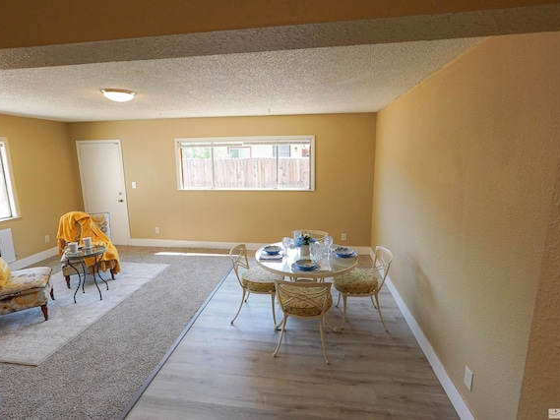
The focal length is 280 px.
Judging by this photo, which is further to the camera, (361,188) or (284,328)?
(361,188)

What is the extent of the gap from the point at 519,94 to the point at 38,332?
4.17 metres

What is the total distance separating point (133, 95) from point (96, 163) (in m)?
3.18

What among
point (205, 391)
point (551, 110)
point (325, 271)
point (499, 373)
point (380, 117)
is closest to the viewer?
point (551, 110)

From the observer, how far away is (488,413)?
61.7 inches

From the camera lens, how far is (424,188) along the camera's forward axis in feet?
8.27

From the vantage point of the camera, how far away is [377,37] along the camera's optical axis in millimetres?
859

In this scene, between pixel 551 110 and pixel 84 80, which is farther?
pixel 84 80

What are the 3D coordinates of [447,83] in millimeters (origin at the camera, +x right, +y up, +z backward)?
(1251, 951, -2111)

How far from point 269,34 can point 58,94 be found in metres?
3.19

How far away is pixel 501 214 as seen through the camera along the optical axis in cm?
148

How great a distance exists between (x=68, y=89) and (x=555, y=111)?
360 cm

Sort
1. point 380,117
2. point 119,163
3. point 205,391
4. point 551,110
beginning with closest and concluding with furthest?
point 551,110
point 205,391
point 380,117
point 119,163

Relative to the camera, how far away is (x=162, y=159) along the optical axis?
5.09 meters

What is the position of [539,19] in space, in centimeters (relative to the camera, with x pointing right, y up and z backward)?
(68, 50, -74)

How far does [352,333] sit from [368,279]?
54cm

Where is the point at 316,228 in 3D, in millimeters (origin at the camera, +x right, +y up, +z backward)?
(645, -336, -4978)

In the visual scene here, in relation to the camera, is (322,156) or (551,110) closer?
(551,110)

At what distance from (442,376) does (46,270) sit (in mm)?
4044

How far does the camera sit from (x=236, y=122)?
4.80 meters

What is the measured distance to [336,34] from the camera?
83 cm

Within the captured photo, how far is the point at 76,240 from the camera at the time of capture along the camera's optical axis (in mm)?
3855

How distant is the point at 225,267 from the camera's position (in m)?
4.36
